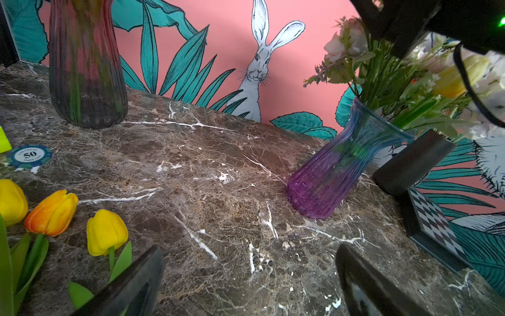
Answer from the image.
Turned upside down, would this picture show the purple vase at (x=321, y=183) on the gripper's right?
no
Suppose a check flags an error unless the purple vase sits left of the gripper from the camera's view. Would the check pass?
no
